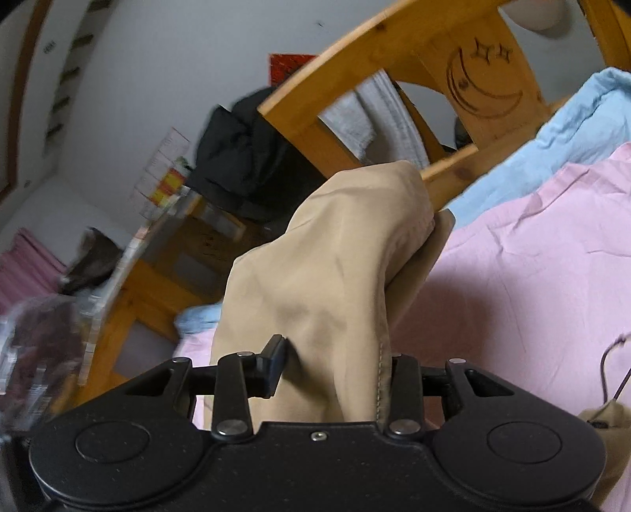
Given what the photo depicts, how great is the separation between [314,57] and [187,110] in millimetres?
1010

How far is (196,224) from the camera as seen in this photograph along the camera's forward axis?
82.8 centimetres

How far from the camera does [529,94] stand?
233 millimetres

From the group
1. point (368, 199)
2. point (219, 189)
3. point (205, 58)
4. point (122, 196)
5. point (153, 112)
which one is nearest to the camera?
point (368, 199)

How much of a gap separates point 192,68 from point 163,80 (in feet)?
0.903

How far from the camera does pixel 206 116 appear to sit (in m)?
1.837

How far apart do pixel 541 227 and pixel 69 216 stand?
3.702m

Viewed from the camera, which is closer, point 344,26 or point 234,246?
point 234,246

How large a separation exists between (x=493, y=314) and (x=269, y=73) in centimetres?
193.5

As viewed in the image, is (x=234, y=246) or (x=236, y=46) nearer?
(x=234, y=246)

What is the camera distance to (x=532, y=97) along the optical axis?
0.767 feet

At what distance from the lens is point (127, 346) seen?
557mm

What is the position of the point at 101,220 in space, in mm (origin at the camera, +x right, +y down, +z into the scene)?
(-2501, -594, 2670)

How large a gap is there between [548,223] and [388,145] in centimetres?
57.4

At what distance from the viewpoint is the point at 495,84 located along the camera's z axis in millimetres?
239

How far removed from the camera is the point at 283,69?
1530 millimetres

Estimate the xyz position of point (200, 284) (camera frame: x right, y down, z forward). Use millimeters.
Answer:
(-328, 32, 761)

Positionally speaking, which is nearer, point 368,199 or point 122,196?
point 368,199

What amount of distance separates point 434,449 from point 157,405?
6.5cm

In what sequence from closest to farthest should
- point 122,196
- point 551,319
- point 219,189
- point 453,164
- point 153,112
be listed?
1. point 551,319
2. point 453,164
3. point 219,189
4. point 153,112
5. point 122,196

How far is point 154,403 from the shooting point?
6.1 centimetres

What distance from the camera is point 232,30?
1.326 m

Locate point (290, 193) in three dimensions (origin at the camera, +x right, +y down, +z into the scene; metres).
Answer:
(-0.075, -0.195, 0.706)
